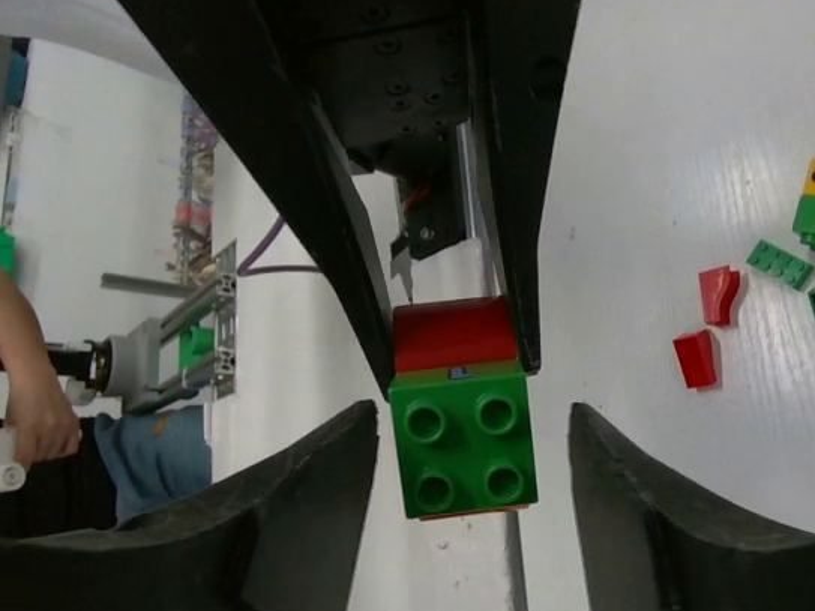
> Consider the green brick @ (461, 419). Is the red lego @ (695, 346) to its right or its left in the image?
Right.
> So to get the red lego @ (695, 346) to the green brick @ (461, 419), are we moving it closer to the camera or farther from the camera?
Closer.
